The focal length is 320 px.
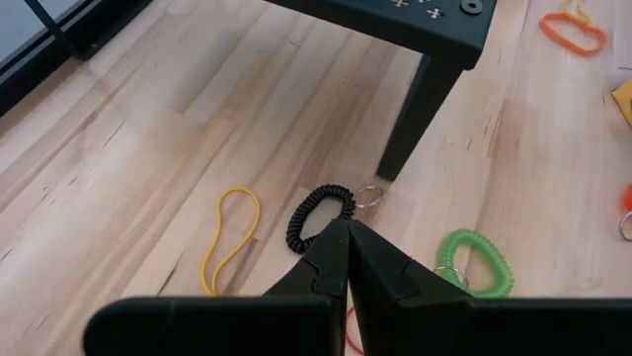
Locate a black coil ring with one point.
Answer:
[318, 212]

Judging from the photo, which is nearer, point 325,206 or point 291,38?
point 325,206

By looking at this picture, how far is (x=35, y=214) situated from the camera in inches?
9.02

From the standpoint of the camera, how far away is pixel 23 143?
0.835 ft

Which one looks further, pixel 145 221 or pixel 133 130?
pixel 133 130

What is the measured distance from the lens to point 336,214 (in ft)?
0.78

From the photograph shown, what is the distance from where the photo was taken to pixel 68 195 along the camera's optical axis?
23.7 centimetres

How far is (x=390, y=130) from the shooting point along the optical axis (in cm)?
27.5

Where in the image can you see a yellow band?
(232,237)

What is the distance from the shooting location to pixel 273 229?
231 mm

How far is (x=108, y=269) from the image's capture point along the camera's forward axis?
0.21 m

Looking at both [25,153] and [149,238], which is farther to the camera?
[25,153]

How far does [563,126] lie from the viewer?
284 mm

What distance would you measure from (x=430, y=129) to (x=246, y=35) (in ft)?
0.66

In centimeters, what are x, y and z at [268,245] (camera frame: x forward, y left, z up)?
(22.6, 3.6, -4.6)

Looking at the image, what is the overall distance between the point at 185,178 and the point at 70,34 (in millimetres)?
183

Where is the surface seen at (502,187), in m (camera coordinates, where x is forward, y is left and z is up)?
(0.254, -0.147, -0.005)

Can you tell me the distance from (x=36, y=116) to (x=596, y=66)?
0.53 metres

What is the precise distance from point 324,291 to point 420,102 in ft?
0.44

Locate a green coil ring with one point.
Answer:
(476,261)
